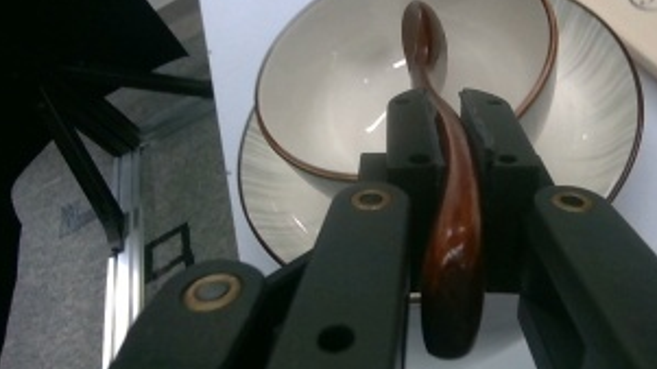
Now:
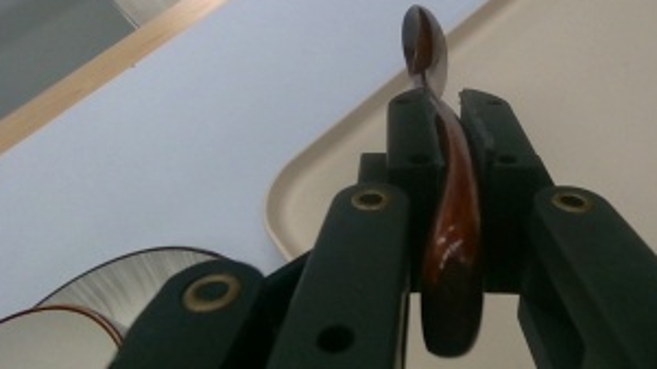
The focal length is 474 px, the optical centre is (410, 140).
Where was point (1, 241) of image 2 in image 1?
out of view
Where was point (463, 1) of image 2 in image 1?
out of view
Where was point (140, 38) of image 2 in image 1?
out of view
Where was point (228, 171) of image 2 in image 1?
out of view
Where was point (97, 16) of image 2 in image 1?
out of view
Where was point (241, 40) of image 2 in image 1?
out of view
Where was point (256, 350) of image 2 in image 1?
on the gripper
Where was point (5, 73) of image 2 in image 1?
out of view
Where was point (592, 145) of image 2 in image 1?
out of view
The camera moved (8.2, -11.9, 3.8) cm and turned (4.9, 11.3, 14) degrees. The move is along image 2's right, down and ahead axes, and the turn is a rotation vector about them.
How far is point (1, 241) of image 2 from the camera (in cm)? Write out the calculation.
In image 1: out of view, so can't triangulate
Depth: about 30.5 cm
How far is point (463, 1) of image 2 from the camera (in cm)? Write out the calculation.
In image 1: out of view, so can't triangulate
Depth: about 32.9 cm
